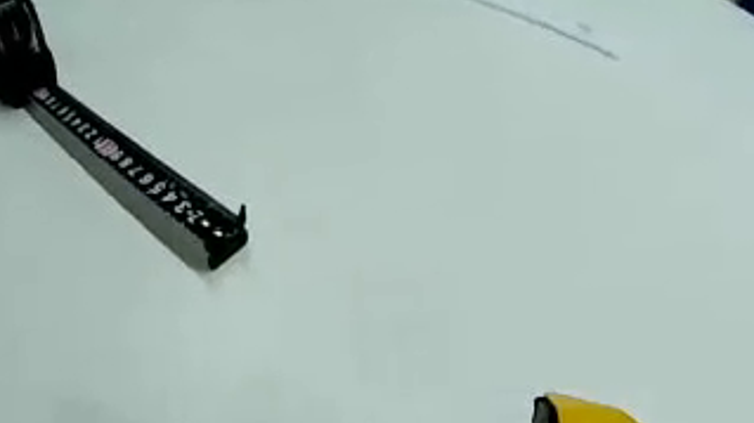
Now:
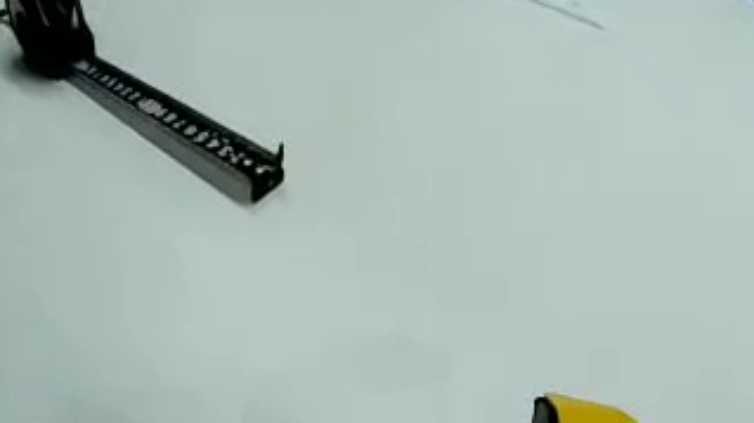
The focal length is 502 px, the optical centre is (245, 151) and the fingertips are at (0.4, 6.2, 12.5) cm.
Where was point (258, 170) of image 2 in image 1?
[216, 233]
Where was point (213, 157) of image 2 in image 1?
[169, 214]
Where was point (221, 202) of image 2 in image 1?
[176, 265]
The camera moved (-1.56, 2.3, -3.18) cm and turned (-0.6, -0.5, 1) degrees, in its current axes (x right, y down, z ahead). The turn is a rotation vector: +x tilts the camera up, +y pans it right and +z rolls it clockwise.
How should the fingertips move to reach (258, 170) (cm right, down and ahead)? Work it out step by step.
In image 1: (216, 233)
Lens distortion: small
Without the rotation = (216, 233) rotated by (0.6, 0.5, -1) degrees = (222, 228)
Parallax in y = 228 − 170 = 58 px
Pixels from centre = 228 − 151 = 77 px
Depth = (focal length × move down − pixels from centre × move ahead) / parallax = (502 × 2.3 − 77 × (-3.18)) / 58 = (1154.6 − (-244.86)) / 58 = 1399.46 / 58 = 24.1 cm
Right of the camera = (x − centre x) × depth / focal length = (258 − 245) × 24.1 / 502 = 0.6 cm
Down from the camera = (y − centre y) × depth / focal length = (170 − 151) × 24.1 / 502 = 0.9 cm
Offset = (right, down, depth) − fingertips = (0.6, 0.9, 24.1) − (0.4, 6.2, 12.5) = (0.2, -5.3, 11.6) cm
Between the fingers? no
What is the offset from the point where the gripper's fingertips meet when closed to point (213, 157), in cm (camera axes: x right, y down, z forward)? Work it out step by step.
In image 1: (169, 214)
Lens distortion: small
Without the rotation = (169, 214) rotated by (0.6, 0.5, -1) degrees = (175, 210)
Parallax in y = 210 − 157 = 53 px
Pixels from centre = 210 − 151 = 59 px
Depth = (focal length × move down − pixels from centre × move ahead) / parallax = (502 × 2.3 − 59 × (-3.18)) / 53 = (1154.6 − (-187.62)) / 53 = 1342.22 / 53 = 25.3 cm
Right of the camera = (x − centre x) × depth / focal length = (213 − 245) × 25.3 / 502 = -1.6 cm
Down from the camera = (y − centre y) × depth / focal length = (157 − 151) × 25.3 / 502 = 0.3 cm
Offset = (right, down, depth) − fingertips = (-1.6, 0.3, 25.3) − (0.4, 6.2, 12.5) = (-2.0, -5.9, 12.8) cm
Between the fingers? no
